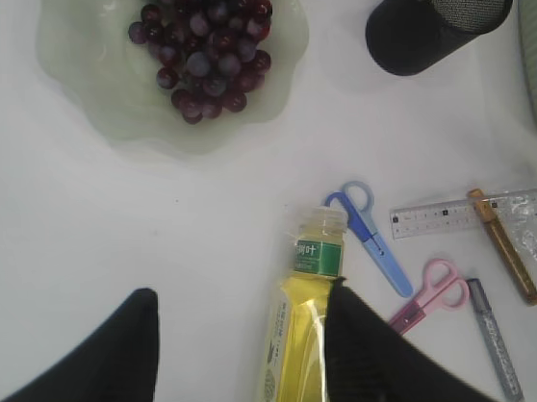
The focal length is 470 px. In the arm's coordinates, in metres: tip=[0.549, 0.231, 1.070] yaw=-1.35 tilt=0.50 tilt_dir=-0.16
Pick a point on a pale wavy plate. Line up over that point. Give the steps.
Pale wavy plate: pixel (106, 72)
Where the gripper would land: (169, 264)
Gap right in the image ≈ -0.059 m
Gap up in the image ≈ 0.167 m
Image right, in the arm's axes = (cos(yaw), sin(yaw)) = (cos(-1.35), sin(-1.35)) = (0.219, -0.976)
Image up, in the arm's axes = (-sin(yaw), cos(yaw)) = (0.976, 0.219)
Move = gap right × image right + gap up × image up = -0.059 × (0.219, -0.976) + 0.167 × (0.976, 0.219) = (0.150, 0.094) m
Goal = tip + move = (0.549, 0.231) + (0.150, 0.094) = (0.699, 0.325) m
Distance to move = √(0.150² + 0.094²) = 0.177 m
Lined up to begin with (within 0.02 m)? 0.177 ≥ 0.02, so no
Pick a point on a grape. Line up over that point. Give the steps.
Grape: pixel (136, 29)
Where the gripper would land: (169, 264)
Gap right in the image ≈ -0.034 m
Gap up in the image ≈ 0.203 m
Image right, in the arm's axes = (cos(yaw), sin(yaw)) = (cos(-1.35), sin(-1.35)) = (0.219, -0.976)
Image up, in the arm's axes = (-sin(yaw), cos(yaw)) = (0.976, 0.219)
Move = gap right × image right + gap up × image up = -0.034 × (0.219, -0.976) + 0.203 × (0.976, 0.219) = (0.191, 0.078) m
Goal = tip + move = (0.549, 0.231) + (0.191, 0.078) = (0.740, 0.309) m
Distance to move = √(0.191² + 0.078²) = 0.206 m
Lined up to begin with (within 0.02 m)? 0.206 ≥ 0.02, so no
